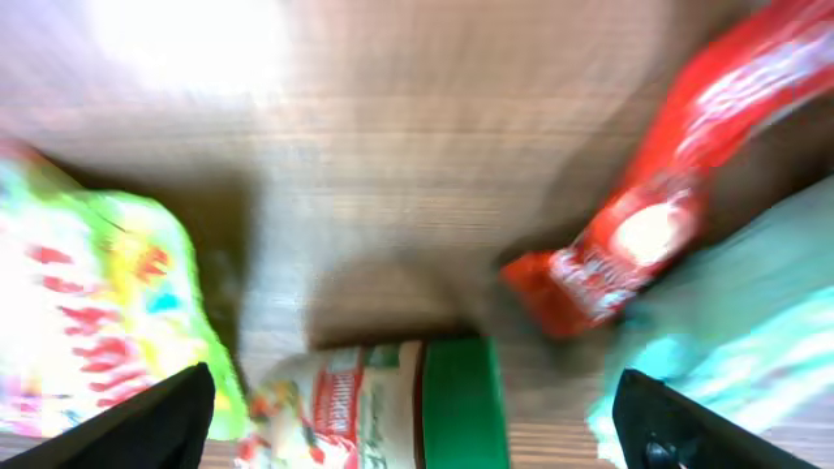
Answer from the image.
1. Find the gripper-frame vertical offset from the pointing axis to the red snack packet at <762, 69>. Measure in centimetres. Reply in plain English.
Moving 6.5 centimeters up aligns it.
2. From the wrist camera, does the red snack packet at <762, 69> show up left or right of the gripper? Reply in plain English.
For the red snack packet at <762, 69>, it's right.
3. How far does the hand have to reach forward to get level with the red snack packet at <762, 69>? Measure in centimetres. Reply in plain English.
Around 4.3 centimeters forward.
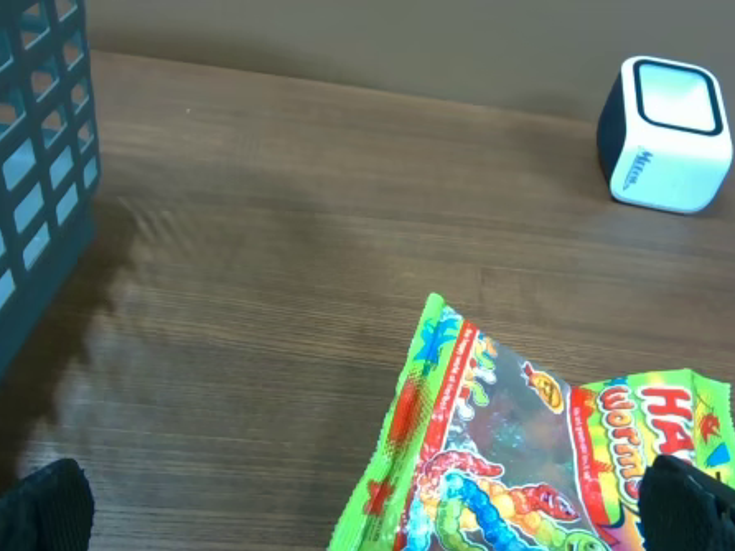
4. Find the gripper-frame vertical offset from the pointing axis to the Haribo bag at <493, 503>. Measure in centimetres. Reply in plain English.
Moving 9.2 centimeters down aligns it.
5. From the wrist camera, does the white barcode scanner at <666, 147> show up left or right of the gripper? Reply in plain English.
For the white barcode scanner at <666, 147>, it's right.
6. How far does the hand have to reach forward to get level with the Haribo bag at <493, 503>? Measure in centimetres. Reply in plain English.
Around 8.1 centimeters forward.
